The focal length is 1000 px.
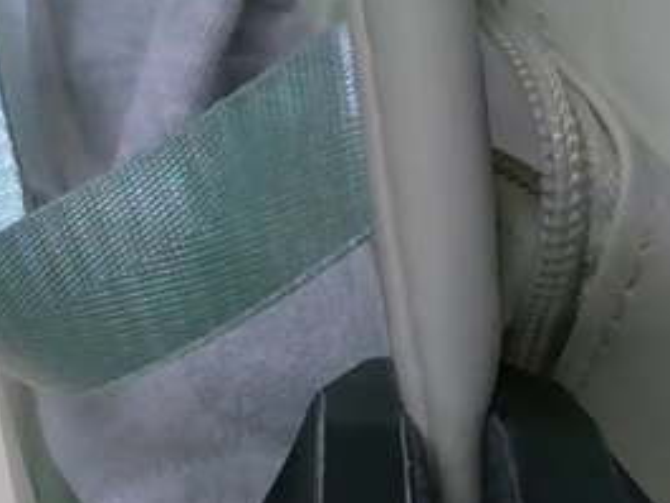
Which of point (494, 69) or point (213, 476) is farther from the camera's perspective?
point (213, 476)

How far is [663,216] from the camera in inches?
3.60

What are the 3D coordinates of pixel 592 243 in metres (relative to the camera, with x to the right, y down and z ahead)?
(0.023, -0.001, 0.089)

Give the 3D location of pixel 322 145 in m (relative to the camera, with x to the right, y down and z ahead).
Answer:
(-0.001, -0.010, 0.096)

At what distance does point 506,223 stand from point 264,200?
0.089 ft

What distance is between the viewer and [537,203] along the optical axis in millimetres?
89

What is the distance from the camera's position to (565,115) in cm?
9.2

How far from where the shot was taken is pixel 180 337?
11.6 centimetres

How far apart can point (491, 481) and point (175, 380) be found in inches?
2.44

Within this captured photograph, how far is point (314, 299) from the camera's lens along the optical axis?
0.118m

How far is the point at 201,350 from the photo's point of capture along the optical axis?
0.408ft

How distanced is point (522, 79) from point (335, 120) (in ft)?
0.058

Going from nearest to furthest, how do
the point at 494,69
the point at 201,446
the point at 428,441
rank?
the point at 428,441 → the point at 494,69 → the point at 201,446

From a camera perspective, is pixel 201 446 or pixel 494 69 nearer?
pixel 494 69

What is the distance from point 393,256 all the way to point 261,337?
4.8cm

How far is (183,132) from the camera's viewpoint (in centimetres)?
10.3

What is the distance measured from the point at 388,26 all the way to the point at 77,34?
0.091 meters

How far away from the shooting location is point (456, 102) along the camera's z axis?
0.259 ft

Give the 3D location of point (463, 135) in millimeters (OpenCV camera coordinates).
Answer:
(10, -9, 79)

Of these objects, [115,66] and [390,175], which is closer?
[390,175]

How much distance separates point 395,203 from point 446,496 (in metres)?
0.023

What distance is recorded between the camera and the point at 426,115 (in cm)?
7.8

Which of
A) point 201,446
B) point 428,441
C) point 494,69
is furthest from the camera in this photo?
point 201,446
